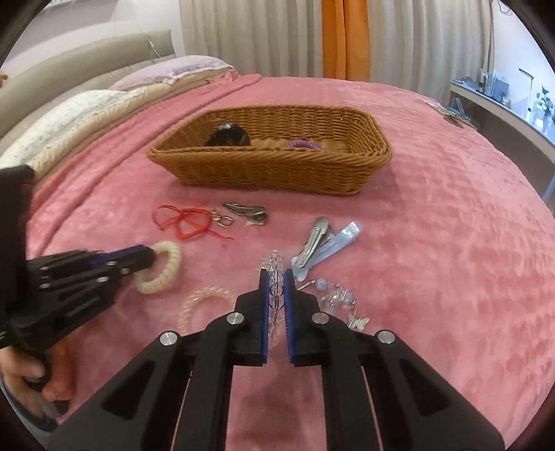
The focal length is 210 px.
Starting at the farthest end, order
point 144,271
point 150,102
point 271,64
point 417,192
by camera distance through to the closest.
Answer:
point 271,64, point 150,102, point 417,192, point 144,271

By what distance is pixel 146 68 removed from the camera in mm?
702

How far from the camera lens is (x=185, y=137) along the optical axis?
0.940ft

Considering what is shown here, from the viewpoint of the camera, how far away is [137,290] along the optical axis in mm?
153

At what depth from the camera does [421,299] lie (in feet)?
0.432

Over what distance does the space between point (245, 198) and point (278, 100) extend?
0.503m

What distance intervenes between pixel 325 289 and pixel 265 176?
0.434ft

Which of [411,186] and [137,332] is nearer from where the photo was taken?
[137,332]

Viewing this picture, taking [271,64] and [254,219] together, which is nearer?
[254,219]

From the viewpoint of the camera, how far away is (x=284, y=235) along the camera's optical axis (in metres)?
0.191

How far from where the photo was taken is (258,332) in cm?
7.2

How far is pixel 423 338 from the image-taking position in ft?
0.360

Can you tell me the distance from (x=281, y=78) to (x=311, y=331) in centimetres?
133.9

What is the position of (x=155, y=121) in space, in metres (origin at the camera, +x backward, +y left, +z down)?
(-0.528, 0.375, -0.323)

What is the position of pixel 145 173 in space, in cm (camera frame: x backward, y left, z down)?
(-30.8, 22.4, -8.8)

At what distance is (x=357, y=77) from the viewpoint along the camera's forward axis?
1.468 meters

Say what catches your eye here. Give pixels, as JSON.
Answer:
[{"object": "purple hair tie", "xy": [305, 144]}, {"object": "clear beaded chain", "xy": [276, 267]}]

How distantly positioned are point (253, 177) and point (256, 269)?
10.7 cm
